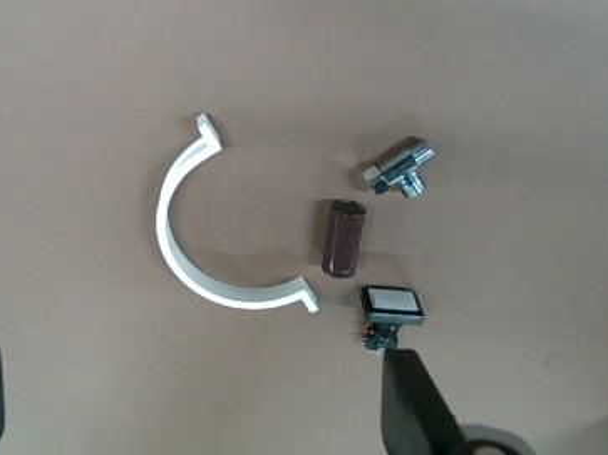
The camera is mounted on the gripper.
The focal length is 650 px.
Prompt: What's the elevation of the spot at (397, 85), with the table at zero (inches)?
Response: 0.0 inches

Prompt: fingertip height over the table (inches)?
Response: 14.6 inches

